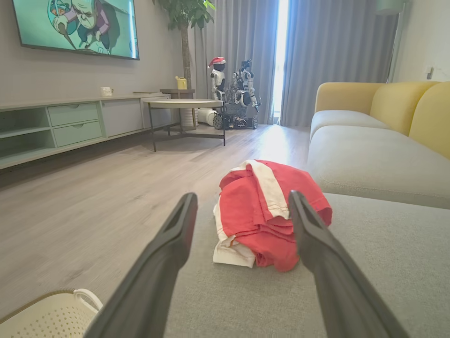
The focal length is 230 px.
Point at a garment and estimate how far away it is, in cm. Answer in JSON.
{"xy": [254, 226], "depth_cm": 31.4}
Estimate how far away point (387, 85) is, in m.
2.263
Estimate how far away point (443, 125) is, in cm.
108.7
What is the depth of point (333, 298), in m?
0.062
